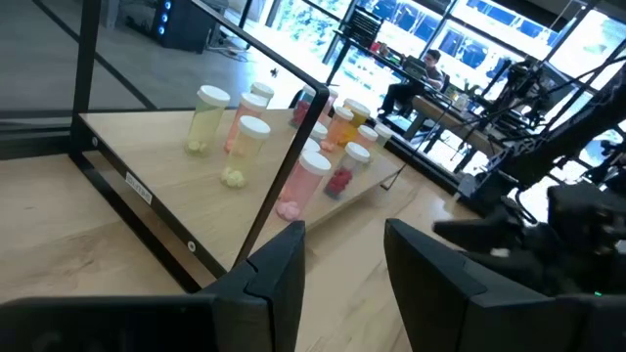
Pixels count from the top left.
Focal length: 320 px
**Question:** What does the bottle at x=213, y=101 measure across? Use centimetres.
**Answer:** ~2 cm

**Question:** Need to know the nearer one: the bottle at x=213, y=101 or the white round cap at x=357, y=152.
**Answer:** The bottle

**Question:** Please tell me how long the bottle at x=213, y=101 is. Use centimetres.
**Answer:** ~7 cm

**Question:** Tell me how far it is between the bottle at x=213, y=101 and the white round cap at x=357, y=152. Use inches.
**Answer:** ~6 in

